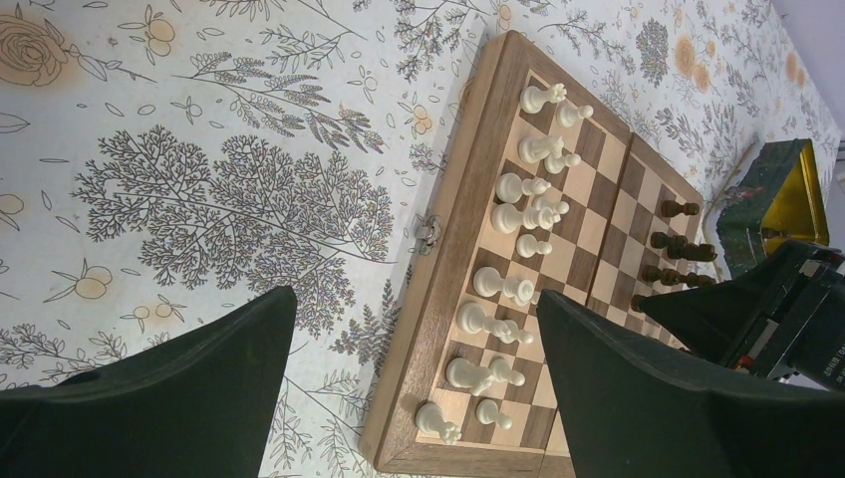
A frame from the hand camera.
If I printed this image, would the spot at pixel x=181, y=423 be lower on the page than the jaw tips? Yes.
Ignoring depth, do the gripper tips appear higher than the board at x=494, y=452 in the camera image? Yes.
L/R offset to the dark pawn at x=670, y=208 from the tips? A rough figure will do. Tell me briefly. I'd say 0.22 m to the right.
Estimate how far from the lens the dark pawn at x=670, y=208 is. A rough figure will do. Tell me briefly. The dark pawn at x=670, y=208 sits about 0.39 m away.
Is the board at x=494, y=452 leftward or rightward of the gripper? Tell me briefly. Right.
